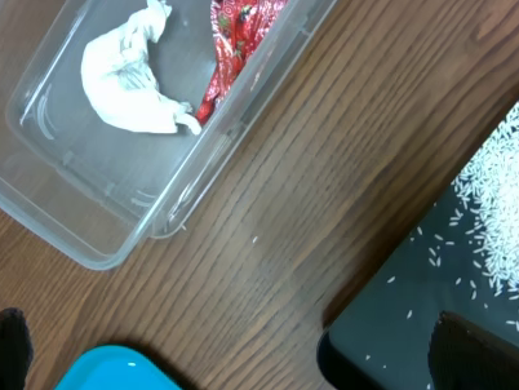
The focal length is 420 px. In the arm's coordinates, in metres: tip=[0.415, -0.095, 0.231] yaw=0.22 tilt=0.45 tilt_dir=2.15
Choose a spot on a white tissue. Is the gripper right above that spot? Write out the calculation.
White tissue: at (134, 109)
Spot straight below the gripper: (278, 221)
Offset right in the picture ≈ -0.105 m
Offset up in the picture ≈ 0.084 m
Picture right, in the arm's axes = (cos(yaw), sin(yaw)) = (cos(0.22), sin(0.22)) = (0.976, 0.218)
Picture up, in the arm's axes = (-sin(yaw), cos(yaw)) = (-0.218, 0.976)
Move = offset right * picture right + offset up * picture up = -0.105 * (0.976, 0.218) + 0.084 * (-0.218, 0.976) = (-0.121, 0.059) m
Target = tip + move = (0.415, -0.095) + (-0.121, 0.059) = (0.294, -0.036) m
Distance to move = sqrt((-0.121)^2 + 0.059^2) = 0.135 m
Lined up (within 0.02 m)? 0.135 >= 0.02, so no
